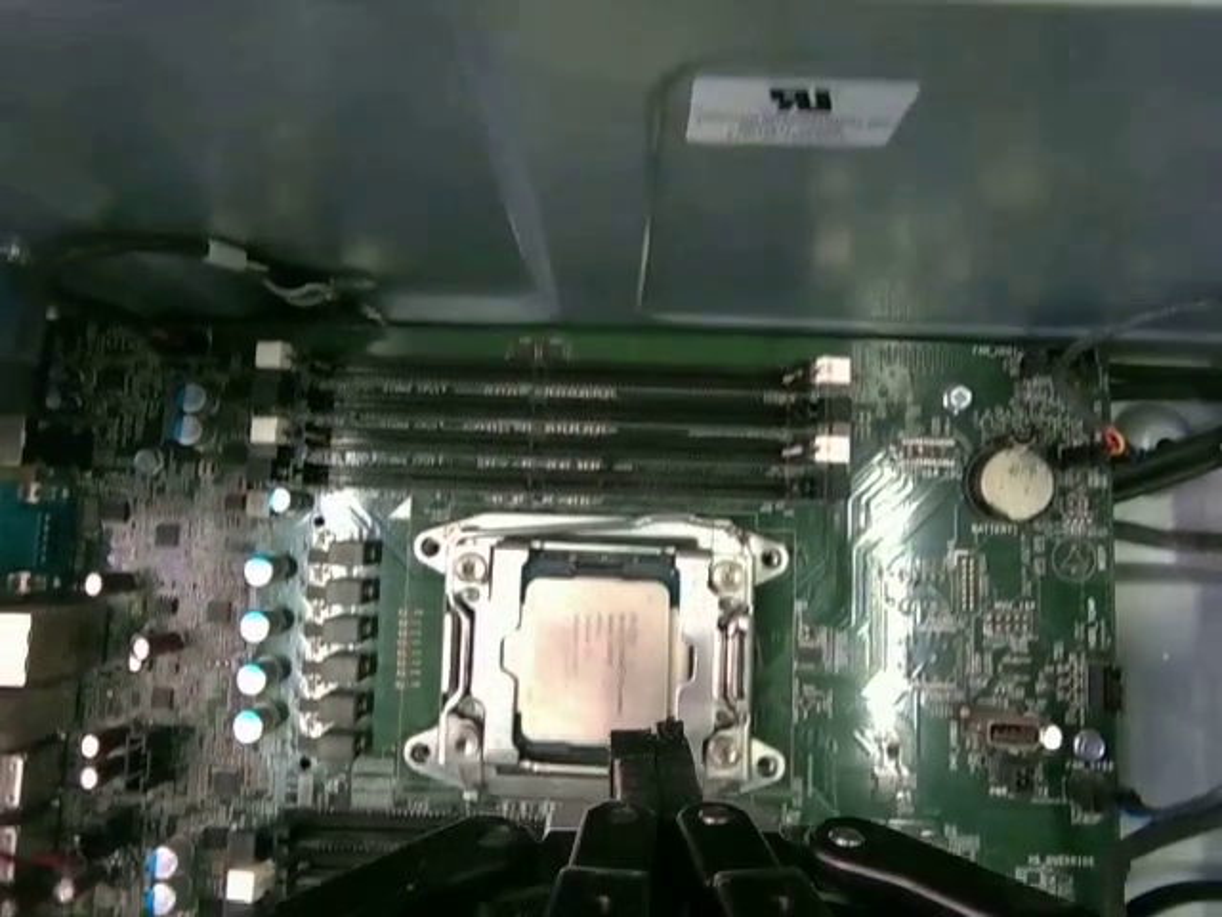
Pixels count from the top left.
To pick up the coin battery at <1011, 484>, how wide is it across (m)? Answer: 0.023 m
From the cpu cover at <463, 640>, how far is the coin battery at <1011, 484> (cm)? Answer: 15.4 cm
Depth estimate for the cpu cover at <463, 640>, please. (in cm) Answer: 20.3 cm
